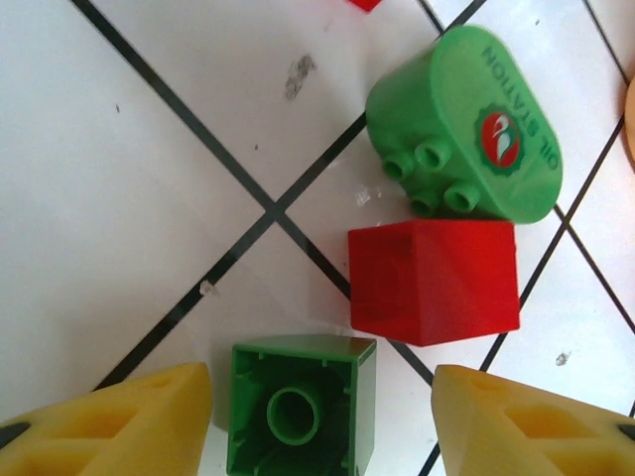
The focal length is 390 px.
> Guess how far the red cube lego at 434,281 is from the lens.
9.9 cm
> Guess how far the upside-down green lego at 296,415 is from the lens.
9.3 cm
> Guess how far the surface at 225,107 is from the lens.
10.9 cm
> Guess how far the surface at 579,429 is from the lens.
6.4 cm
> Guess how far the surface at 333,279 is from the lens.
12.2 cm
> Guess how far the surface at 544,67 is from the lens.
17.7 cm
